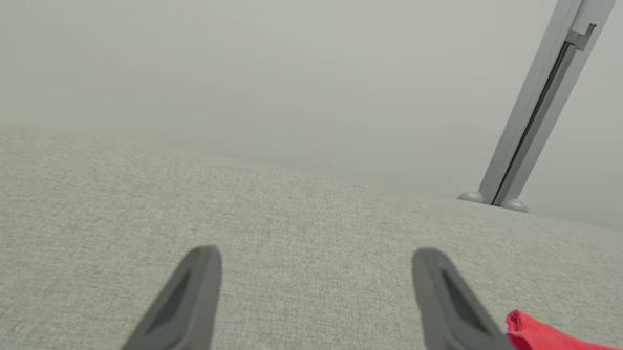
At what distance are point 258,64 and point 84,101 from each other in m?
0.26

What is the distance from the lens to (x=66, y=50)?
28.71 inches

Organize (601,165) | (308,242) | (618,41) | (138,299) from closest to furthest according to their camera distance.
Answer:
1. (138,299)
2. (308,242)
3. (618,41)
4. (601,165)

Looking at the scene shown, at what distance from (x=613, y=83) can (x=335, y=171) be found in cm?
40.3

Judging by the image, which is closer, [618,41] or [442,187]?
[618,41]

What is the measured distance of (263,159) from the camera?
778 millimetres

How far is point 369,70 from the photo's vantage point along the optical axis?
0.70 meters

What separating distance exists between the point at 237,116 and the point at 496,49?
0.37m

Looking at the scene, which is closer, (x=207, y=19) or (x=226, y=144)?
(x=207, y=19)

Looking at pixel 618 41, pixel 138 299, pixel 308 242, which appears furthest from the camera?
pixel 618 41

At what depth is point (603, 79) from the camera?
2.257 feet

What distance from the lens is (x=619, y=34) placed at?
2.163 feet

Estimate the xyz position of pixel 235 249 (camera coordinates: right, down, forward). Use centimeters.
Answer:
(-4.7, 4.7, 31.9)

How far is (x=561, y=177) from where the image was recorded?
0.76 metres

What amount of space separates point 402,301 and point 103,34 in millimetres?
592

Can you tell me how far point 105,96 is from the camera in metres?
0.76

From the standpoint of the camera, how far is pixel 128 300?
0.27m

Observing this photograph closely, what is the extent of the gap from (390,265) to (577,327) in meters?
0.12

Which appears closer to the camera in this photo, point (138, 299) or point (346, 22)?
point (138, 299)

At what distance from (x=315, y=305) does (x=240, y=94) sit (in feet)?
1.63

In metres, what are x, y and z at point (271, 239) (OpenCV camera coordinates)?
(-0.026, 0.043, 0.337)

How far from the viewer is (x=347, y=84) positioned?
71.7 cm

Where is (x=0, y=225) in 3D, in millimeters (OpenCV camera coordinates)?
(-183, 30, 306)
